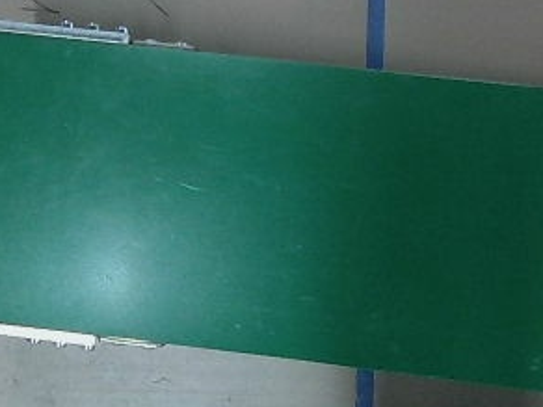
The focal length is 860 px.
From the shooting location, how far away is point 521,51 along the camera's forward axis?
1.642ft

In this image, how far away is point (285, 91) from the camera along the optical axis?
17.36 inches

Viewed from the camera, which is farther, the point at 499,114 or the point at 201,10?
the point at 201,10

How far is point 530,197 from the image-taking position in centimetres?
43.8

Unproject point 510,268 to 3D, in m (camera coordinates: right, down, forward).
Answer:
(0.120, 0.033, 0.437)

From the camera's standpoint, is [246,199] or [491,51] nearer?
[246,199]

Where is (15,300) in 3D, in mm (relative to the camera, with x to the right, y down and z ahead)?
(-133, 50, 443)

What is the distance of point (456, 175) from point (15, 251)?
23.0 centimetres

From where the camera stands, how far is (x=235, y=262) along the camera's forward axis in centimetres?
44.0

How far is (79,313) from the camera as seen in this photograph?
0.441 m

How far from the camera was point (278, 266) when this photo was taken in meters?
0.439

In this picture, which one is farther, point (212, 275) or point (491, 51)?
point (491, 51)

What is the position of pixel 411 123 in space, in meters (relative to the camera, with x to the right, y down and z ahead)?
(0.071, -0.040, 0.440)

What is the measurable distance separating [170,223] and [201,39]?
126mm

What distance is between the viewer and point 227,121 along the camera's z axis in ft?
1.448

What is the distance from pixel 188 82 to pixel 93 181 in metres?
0.071

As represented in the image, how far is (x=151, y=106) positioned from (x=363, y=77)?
109 mm

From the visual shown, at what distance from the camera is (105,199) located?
442 mm

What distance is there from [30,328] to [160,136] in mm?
121

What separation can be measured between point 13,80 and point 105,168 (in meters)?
0.065

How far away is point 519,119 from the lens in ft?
1.441
